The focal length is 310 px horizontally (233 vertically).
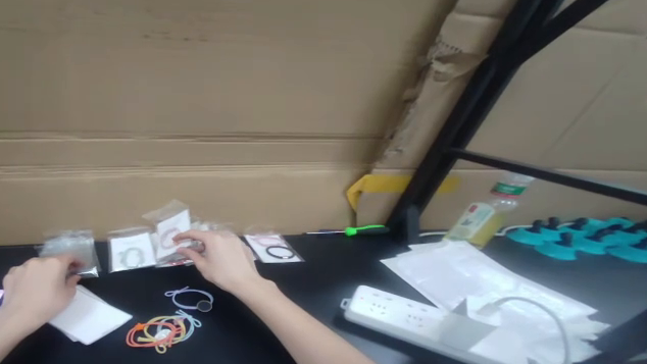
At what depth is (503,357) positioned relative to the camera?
39.0 cm

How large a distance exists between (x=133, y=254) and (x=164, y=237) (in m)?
0.06

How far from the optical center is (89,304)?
29.5 cm

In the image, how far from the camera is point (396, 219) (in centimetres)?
72.8

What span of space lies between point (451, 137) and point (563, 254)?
0.41 m

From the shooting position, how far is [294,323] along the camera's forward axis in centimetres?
30.8

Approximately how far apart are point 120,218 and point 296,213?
32.8 cm

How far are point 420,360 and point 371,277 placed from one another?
0.19 metres

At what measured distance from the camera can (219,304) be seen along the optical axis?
36.6 centimetres

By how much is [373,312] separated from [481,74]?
48.3 centimetres

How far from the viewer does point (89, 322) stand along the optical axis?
26.4cm

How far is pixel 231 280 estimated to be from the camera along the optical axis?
0.34 metres

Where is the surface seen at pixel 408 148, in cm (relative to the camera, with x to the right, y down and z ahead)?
(12.7, -6.5, 64.1)

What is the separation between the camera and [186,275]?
0.48 meters

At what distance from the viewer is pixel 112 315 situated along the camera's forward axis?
0.949ft

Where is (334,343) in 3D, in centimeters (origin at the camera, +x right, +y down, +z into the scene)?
(1.8, 20.2, 29.2)

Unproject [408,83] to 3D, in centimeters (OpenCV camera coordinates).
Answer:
(11.3, -19.0, 62.9)

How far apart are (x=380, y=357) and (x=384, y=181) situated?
41.2 cm
